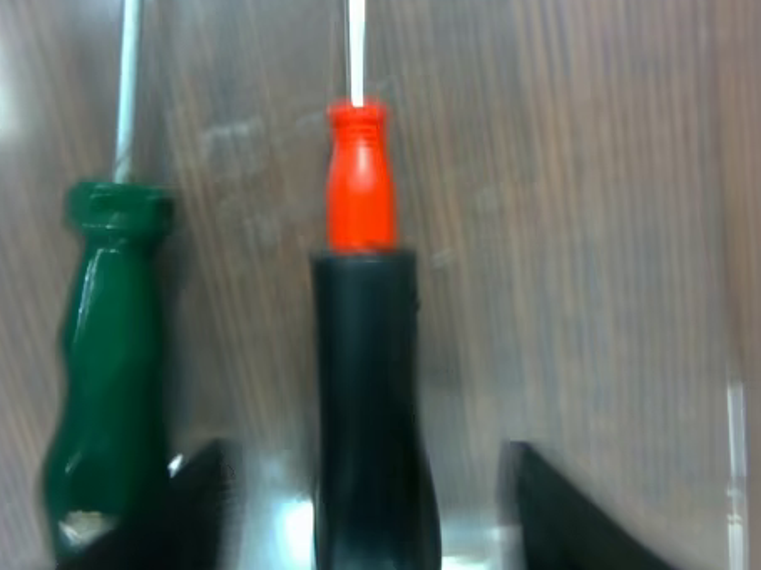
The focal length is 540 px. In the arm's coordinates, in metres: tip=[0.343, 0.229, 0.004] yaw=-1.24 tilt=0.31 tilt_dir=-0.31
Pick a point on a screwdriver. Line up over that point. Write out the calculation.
Screwdriver: at (378, 520)
Where the gripper would land: (370, 466)
Error right in the picture ≈ 0.000 m
Error up in the picture ≈ -0.003 m
Picture right, in the arm's axes = (cos(yaw), sin(yaw)) = (cos(-1.24), sin(-1.24)) = (0.325, -0.946)
Picture up, in the arm's axes = (-sin(yaw), cos(yaw)) = (0.946, 0.325)
Move = error right * picture right + error up * picture up = 0.000 * (0.325, -0.946) + (-0.003) * (0.946, 0.325) = (-0.003, -0.001) m
Goal = tip + move = (0.343, 0.229) + (-0.003, -0.001) = (0.340, 0.228) m
Length of the move = sqrt((-0.003)^2 + (-0.001)^2) = 0.003 m
Lined up already (within 0.02 m)? 0.003 < 0.02, so yes
